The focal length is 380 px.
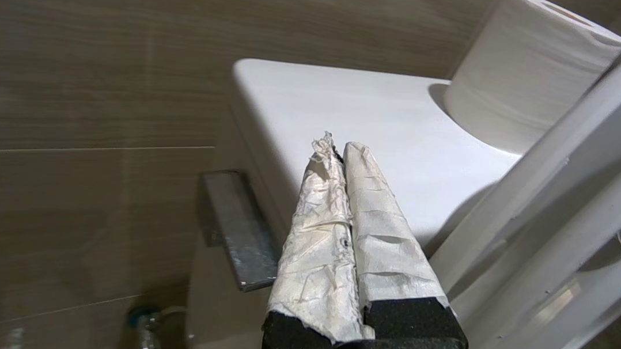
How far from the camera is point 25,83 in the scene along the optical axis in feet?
1.001

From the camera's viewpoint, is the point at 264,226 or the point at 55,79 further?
the point at 55,79

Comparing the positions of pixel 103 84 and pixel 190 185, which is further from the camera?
pixel 190 185

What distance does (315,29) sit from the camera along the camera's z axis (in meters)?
0.400

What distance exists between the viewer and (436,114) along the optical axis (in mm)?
319

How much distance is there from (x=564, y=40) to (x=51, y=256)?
561 millimetres

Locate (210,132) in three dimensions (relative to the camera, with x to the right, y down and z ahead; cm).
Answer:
(-11.5, -4.8, 42.8)

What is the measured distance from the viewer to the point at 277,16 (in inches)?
14.49

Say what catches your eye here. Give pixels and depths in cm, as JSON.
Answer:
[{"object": "paper roll", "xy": [530, 63], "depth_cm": 26.8}]

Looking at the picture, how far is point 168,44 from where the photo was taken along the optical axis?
1.105 feet

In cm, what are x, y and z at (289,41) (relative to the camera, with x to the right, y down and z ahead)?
(-2.3, -14.0, 39.5)

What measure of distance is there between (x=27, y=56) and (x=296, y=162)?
248mm

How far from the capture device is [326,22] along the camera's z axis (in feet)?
1.314

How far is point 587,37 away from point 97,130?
412mm

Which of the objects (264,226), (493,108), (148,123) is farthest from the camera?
(148,123)

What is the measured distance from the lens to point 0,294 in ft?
1.493

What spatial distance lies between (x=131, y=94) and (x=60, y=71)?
2.34 inches

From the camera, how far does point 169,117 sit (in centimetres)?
39.0
